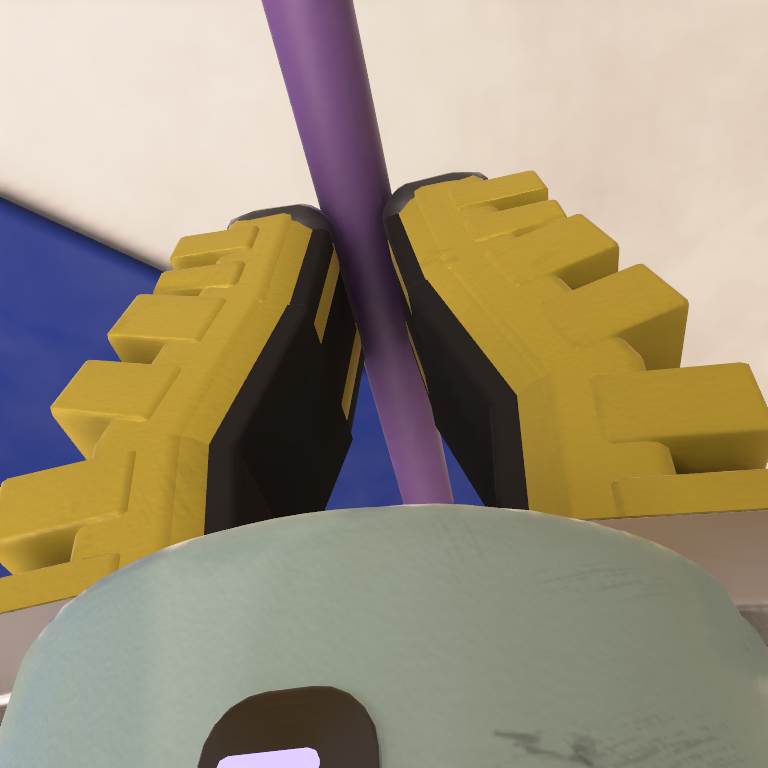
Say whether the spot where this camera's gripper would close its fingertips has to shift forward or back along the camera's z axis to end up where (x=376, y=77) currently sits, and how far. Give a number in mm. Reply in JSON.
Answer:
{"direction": "forward", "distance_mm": 92}

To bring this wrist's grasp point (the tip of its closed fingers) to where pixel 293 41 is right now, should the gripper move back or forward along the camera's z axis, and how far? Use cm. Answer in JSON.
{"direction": "back", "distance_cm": 2.4}

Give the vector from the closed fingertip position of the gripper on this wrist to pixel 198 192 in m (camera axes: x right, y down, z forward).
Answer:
(-0.058, -0.049, 0.112)

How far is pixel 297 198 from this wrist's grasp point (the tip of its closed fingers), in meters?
0.129

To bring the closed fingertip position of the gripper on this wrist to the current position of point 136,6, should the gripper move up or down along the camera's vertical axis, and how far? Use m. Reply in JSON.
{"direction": "up", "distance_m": 0.090}

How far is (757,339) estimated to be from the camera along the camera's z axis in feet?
0.962

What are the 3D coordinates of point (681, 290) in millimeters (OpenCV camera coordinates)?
(114, -36, 273)

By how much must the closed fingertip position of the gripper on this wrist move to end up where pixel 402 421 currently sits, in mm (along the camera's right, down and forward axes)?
(5, 20, 26)

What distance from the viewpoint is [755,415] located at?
67 mm

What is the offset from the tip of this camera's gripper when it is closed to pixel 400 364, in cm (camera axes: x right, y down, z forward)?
(0.5, 0.9, 1.5)

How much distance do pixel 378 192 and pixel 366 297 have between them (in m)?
0.019

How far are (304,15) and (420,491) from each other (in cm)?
10.0

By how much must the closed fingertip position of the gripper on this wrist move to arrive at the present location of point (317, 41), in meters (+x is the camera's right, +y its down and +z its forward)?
(-0.007, -0.032, -0.024)

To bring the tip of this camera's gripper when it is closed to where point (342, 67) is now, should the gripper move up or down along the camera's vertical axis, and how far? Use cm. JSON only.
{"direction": "up", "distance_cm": 3.0}

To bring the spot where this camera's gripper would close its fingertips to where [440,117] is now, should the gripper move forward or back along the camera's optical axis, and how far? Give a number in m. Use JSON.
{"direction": "forward", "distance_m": 0.102}

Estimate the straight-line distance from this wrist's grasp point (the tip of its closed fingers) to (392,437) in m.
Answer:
0.039

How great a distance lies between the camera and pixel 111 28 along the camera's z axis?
19.5 cm

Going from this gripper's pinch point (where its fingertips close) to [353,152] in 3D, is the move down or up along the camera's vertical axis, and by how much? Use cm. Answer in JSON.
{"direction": "up", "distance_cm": 2.1}

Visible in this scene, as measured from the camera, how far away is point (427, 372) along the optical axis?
4.12 inches
